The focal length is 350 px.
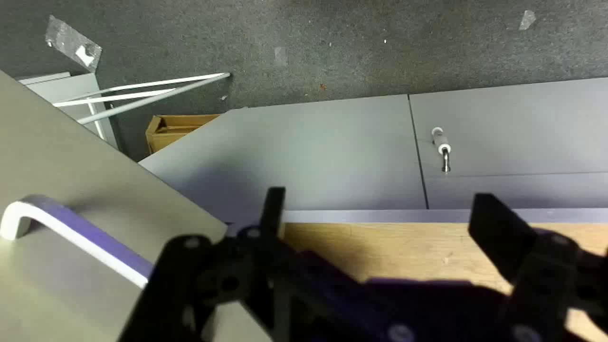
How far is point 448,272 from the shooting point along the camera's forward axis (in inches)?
18.63

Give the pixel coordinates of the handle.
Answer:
[85,237]
